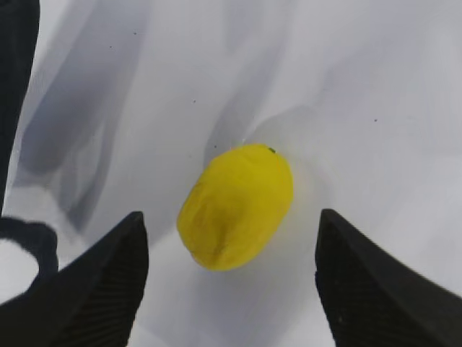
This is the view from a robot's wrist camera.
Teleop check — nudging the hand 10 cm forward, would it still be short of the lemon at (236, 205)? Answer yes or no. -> no
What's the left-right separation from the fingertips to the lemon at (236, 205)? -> right: 0.4 cm
